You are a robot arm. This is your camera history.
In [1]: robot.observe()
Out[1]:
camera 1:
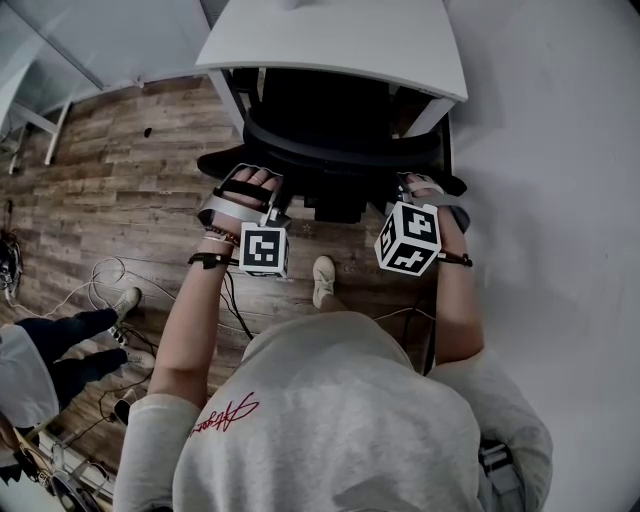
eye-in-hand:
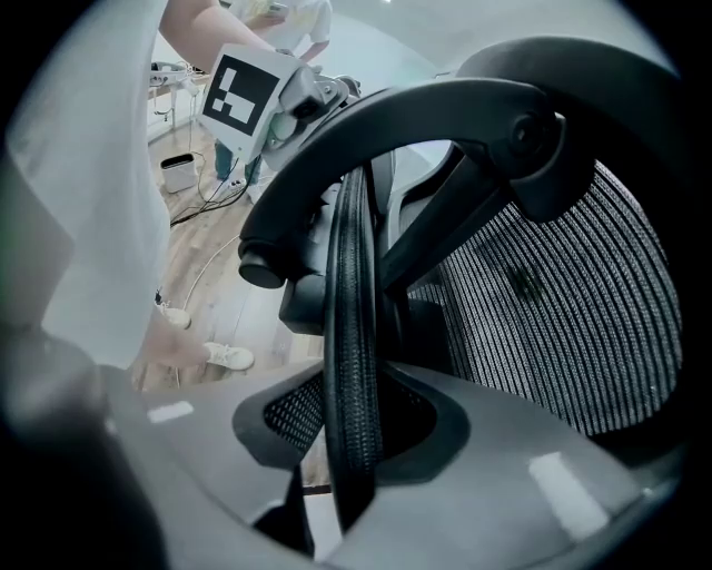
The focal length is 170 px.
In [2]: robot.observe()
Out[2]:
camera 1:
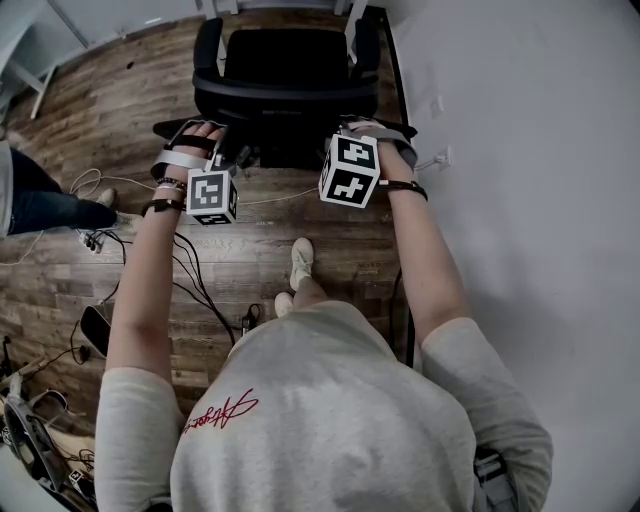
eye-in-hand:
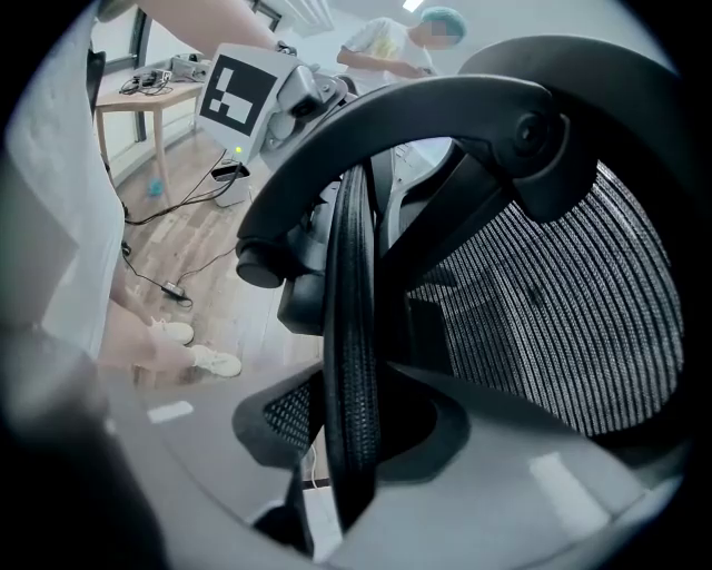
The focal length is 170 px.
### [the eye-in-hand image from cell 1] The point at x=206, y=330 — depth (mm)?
718 mm

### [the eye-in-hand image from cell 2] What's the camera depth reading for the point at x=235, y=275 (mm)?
909 mm

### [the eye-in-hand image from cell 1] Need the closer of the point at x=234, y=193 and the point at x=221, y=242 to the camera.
the point at x=221, y=242

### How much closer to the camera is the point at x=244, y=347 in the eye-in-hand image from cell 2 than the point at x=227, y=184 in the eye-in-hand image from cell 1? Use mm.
393 mm

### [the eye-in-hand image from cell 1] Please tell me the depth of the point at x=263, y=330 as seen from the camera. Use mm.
883 mm

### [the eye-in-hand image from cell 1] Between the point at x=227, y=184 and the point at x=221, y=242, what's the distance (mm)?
668 mm

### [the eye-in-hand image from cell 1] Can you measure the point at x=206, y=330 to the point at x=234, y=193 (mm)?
1144 mm

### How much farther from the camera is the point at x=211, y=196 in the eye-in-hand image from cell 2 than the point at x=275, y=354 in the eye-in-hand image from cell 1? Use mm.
158 mm

